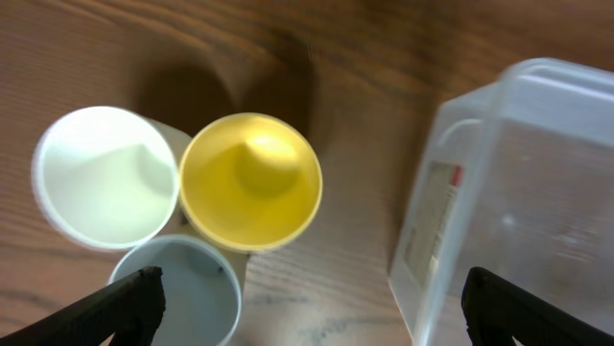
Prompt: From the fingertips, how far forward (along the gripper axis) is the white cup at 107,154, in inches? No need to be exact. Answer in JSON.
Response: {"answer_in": 4}

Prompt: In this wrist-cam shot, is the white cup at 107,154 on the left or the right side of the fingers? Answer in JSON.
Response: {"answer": "left"}

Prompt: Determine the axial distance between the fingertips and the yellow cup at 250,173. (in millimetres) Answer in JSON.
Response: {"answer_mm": 150}

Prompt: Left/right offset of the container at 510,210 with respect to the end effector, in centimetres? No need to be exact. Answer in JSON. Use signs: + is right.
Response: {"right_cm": 17}

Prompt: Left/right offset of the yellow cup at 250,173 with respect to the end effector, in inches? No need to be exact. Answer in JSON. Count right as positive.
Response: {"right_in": -2}

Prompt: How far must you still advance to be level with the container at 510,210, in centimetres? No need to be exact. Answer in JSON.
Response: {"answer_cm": 15}

